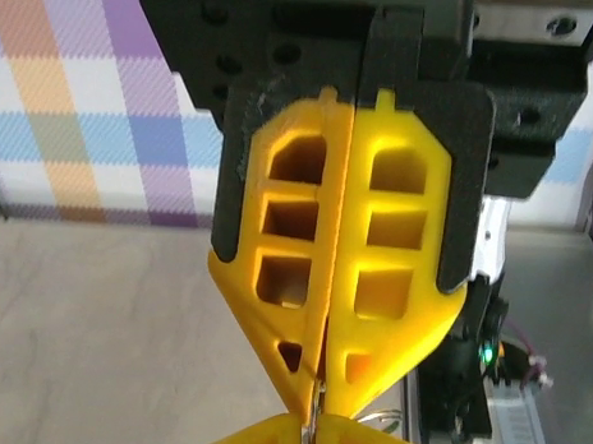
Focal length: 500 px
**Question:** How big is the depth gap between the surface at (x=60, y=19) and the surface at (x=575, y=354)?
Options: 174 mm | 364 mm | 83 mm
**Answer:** 174 mm

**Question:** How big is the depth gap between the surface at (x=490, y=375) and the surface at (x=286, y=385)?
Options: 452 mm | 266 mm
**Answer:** 452 mm

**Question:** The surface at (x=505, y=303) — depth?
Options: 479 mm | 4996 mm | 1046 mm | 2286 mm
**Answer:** 479 mm

